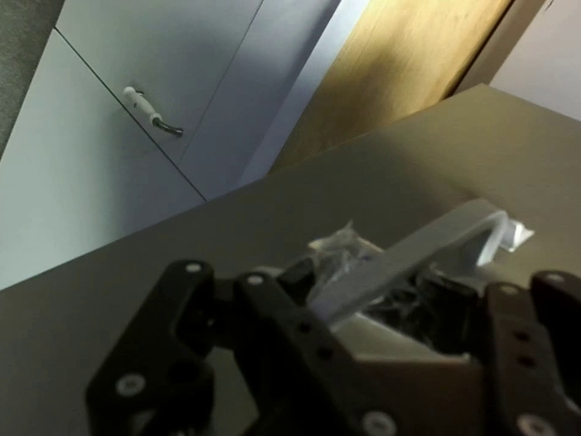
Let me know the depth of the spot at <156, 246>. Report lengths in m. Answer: About 0.184 m from the camera.
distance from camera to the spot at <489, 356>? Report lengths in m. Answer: 0.088 m.
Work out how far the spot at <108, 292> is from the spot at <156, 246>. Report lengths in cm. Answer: It's about 2.9 cm.
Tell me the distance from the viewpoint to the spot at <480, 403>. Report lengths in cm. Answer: The depth is 8.1 cm.
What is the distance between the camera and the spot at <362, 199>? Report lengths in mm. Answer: Its depth is about 207 mm.
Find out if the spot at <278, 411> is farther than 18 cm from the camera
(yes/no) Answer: No.
